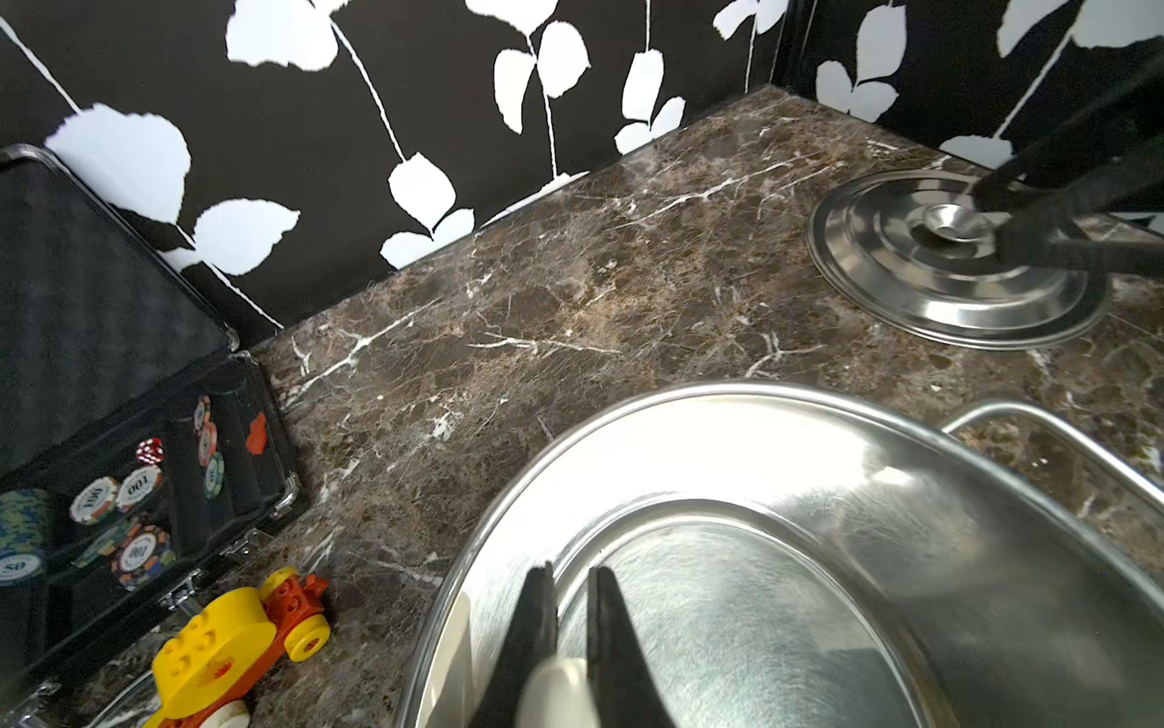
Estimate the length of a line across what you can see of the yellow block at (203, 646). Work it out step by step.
Actual size: about 4.7 cm
Opposite edges: (185, 627), (236, 681)
Size in pixels = sqrt((236 - 185)^2 + (681 - 627)^2) = 74 px
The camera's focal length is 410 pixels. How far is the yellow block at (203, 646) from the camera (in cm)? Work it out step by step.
Distance = focal length * actual size / size in pixels = 410 * 4.7 / 74 = 26.0 cm
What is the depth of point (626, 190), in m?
0.584
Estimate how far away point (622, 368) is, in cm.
41.0
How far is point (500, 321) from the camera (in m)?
0.470
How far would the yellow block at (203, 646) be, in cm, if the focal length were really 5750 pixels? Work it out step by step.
Distance = focal length * actual size / size in pixels = 5750 * 4.7 / 74 = 365.2 cm
